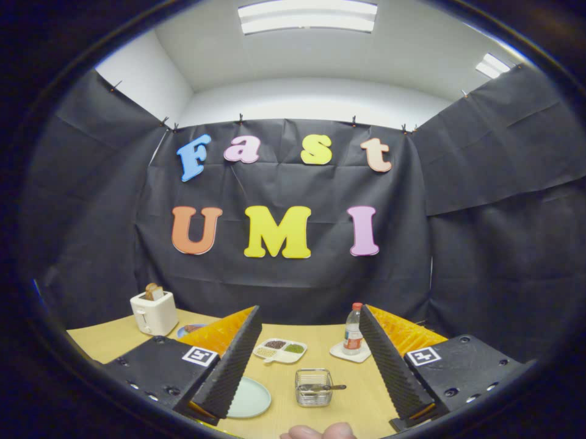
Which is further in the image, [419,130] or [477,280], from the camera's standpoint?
[419,130]

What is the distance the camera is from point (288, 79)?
1.508 metres

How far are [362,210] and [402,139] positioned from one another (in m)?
0.754

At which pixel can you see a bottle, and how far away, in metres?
(352, 330), 0.478 metres

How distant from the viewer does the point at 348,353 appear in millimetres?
459

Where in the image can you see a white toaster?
(153, 312)

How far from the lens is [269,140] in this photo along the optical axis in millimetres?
1210

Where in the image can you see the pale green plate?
(251, 398)

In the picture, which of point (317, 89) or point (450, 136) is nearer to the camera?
point (450, 136)

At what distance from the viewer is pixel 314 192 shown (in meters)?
1.114

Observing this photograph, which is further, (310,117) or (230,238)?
(310,117)

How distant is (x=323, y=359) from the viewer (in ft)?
1.501

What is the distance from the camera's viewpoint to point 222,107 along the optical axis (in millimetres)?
1409

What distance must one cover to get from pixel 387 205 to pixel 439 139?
626 millimetres

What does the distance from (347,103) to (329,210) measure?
1174mm

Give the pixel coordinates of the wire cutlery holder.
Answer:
[313, 388]

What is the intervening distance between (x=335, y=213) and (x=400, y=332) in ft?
3.349

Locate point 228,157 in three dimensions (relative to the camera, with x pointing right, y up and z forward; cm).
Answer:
(-42.3, 45.7, 116.1)

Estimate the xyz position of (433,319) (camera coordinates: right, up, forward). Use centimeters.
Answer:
(79.0, -66.9, 76.8)

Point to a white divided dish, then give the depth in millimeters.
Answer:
(279, 350), 508 millimeters

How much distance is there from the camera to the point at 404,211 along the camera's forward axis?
1031 mm

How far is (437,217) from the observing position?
0.910 metres
